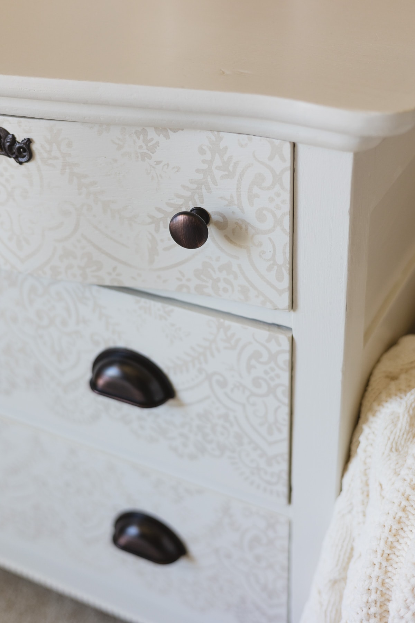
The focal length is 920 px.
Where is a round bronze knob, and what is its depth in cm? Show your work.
Position in the image: (190, 228)
Edges: (176, 242), (206, 211)
Size in the image = sqrt((206 - 176)^2 + (242 - 211)^2) = 43 px
Real size: about 3.2 cm
Depth = focal length * real size / size in the image = 920 * 3.2 / 43 = 68.5 cm
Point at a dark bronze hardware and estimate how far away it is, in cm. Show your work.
Position in the image: (130, 378)
Edges: (92, 364), (173, 395)
Size in the image = sqrt((173 - 92)^2 + (395 - 364)^2) = 87 px
Real size: about 7.8 cm
Depth = focal length * real size / size in the image = 920 * 7.8 / 87 = 82.5 cm
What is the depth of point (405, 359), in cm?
81.4
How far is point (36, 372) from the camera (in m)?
0.929
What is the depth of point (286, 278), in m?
0.707
